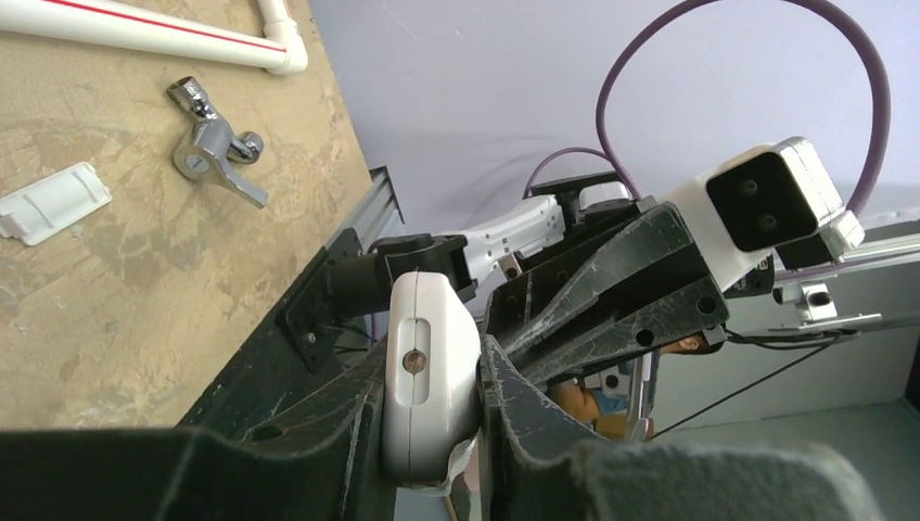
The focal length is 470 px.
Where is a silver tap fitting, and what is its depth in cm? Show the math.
Position in the image: (212, 147)
Edges: (188, 178), (232, 129)
Span in pixels = √((232 − 188)² + (178 − 129)²) = 66 px
True span ≈ 4.9 cm
Depth = focal length × true span ÷ span in pixels = 470 × 4.9 ÷ 66 = 34.9 cm
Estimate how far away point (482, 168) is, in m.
0.728
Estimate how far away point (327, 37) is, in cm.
65.6
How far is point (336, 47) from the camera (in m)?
0.662
